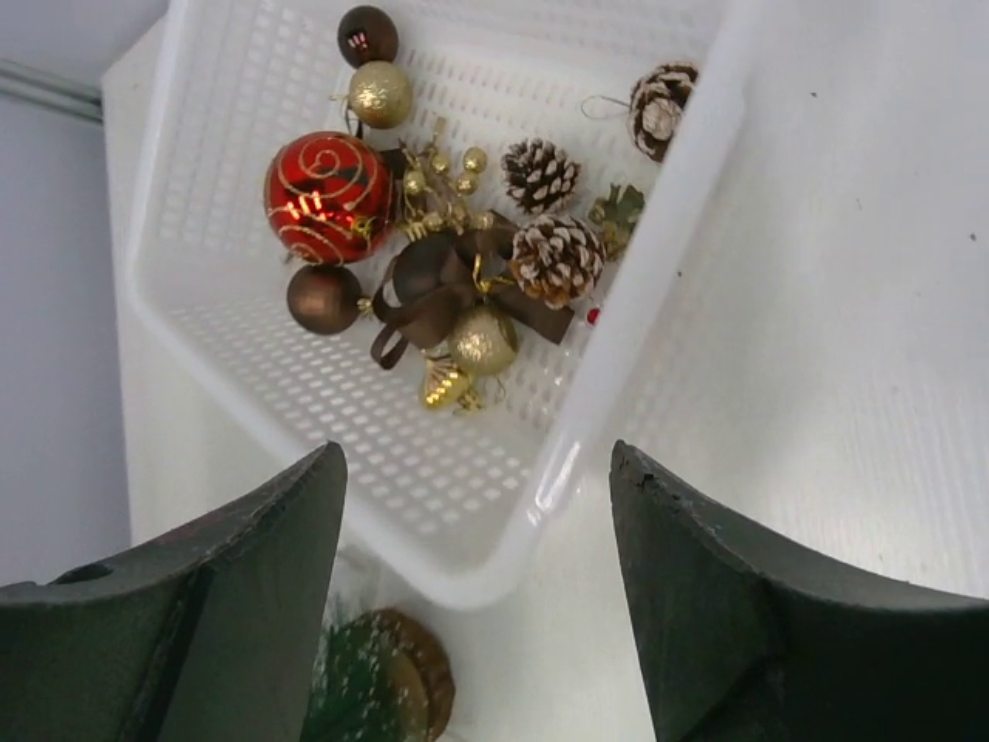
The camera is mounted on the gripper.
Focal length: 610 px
**Question:** How wide must the gripper open to fit around the gold ball located at (379, 96)? Give it in inches. Leave out the unit.
**Answer:** 1.5

**Question:** Can you measure the gold ball located at (379, 96) to the dark brown bauble located at (365, 31)? Give it in inches. Leave out the unit.
**Answer:** 1.7

**Question:** is the red bauble located at (328, 184) thinner than 1in across
**Answer:** No

